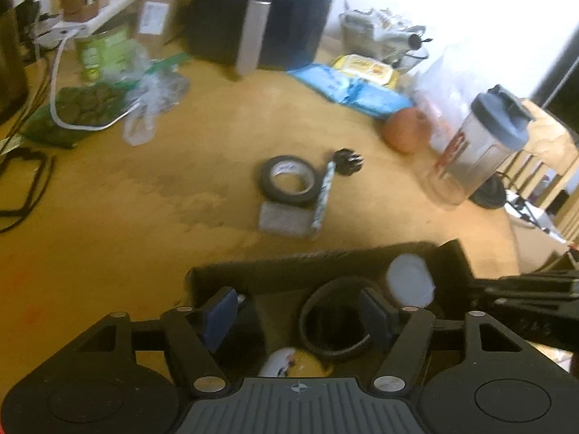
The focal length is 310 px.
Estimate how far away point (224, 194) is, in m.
0.346
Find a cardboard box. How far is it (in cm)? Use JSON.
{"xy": [159, 14], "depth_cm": 37.3}
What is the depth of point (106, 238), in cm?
27.6
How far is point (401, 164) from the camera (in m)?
0.466
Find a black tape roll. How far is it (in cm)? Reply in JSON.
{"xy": [279, 165], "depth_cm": 37.0}
